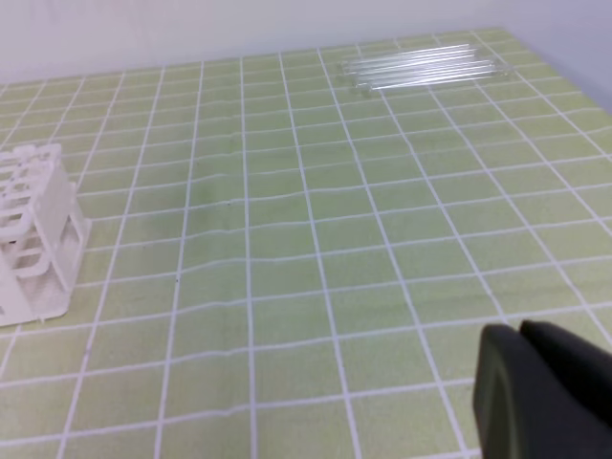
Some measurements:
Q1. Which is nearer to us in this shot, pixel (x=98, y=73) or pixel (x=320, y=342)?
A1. pixel (x=320, y=342)

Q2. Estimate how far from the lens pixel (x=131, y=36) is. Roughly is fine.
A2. approx. 27 in

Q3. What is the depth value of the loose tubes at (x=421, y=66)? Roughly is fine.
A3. approx. 25 in

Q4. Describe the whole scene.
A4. A green surface marked with a grid of pale lines fills most of the view and is largely empty. A white, rack-like object with openings is cut off by the left edge, and a group of thin, clear, tube-like pieces lies near the far edge. A dark, blurry part, probably the gripper, shows in the lower right corner.

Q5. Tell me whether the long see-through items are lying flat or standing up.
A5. Lying flat, side by side

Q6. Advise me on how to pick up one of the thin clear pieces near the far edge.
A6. Grip a single piece gently across its narrow width and lift it slowly so its neighbours aren't disturbed.

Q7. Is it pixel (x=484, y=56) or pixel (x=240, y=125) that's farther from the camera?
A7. pixel (x=484, y=56)

